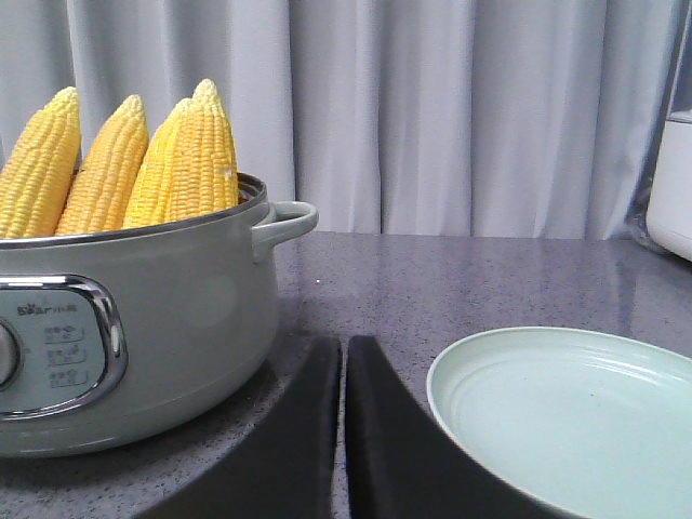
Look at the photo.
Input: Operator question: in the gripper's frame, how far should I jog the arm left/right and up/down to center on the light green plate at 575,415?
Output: right 14.6 cm; down 15.3 cm
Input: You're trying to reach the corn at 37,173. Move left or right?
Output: left
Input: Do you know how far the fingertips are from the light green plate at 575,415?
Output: about 27.6 cm
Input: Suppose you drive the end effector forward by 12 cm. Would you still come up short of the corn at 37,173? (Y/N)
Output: Y
